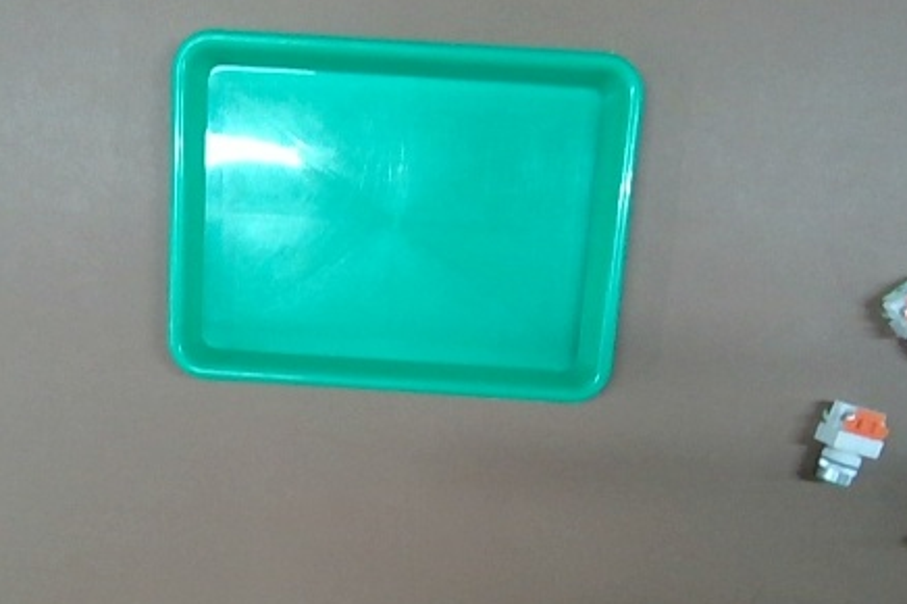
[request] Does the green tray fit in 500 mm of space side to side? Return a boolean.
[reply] true
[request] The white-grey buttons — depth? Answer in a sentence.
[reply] It's about 616 mm away.
